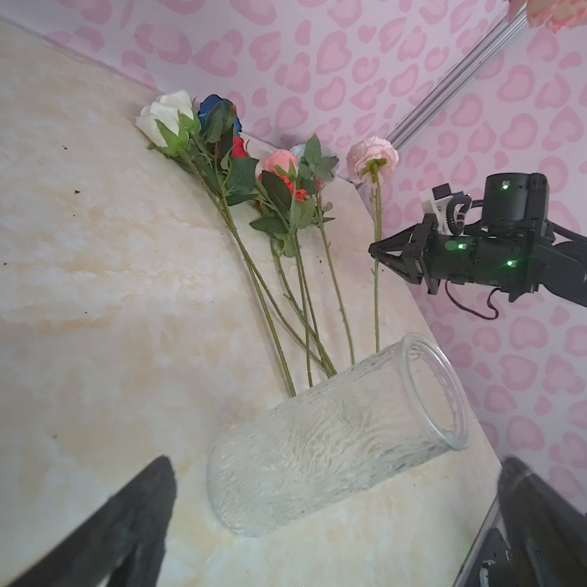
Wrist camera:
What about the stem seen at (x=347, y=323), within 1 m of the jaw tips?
yes
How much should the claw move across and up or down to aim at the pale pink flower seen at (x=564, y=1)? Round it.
right 0.12 m, then up 0.13 m
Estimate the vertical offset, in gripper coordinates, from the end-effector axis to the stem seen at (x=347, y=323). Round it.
down 0.21 m
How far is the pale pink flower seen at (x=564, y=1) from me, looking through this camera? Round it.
approximately 0.17 m
